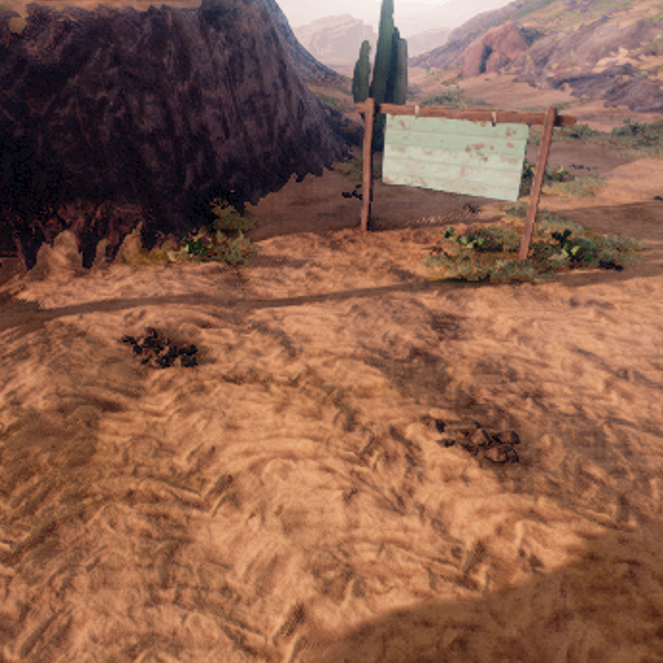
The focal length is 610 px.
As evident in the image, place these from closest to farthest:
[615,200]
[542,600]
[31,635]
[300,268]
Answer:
1. [31,635]
2. [542,600]
3. [300,268]
4. [615,200]

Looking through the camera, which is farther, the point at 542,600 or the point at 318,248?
the point at 318,248

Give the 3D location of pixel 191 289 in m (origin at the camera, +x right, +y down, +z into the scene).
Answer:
(-1.95, -0.57, 8.27)

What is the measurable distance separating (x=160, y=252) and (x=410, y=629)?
284 inches

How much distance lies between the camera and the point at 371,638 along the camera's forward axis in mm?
3709

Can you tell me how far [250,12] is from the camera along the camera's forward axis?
14987 mm

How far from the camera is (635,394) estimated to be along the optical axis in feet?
21.7

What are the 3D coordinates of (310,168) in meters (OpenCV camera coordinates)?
(-0.60, -3.97, 15.18)

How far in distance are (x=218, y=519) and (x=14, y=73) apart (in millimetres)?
8547

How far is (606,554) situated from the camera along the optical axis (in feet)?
14.7

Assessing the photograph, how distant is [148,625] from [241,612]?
1.90 ft

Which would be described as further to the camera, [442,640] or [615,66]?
[615,66]

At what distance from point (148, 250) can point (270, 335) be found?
126 inches

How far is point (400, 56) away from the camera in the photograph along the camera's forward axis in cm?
1754

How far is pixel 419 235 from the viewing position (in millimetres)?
11441

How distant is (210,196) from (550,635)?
9.60 m

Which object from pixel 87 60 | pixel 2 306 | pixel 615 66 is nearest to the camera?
pixel 2 306

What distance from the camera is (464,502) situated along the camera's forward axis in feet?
16.0

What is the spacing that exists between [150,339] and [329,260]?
3965mm

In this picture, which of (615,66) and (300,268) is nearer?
(300,268)

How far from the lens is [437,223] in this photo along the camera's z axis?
1213 cm

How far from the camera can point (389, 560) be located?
4.28m

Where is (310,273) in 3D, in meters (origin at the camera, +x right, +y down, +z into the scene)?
(-0.38, -0.87, 9.50)
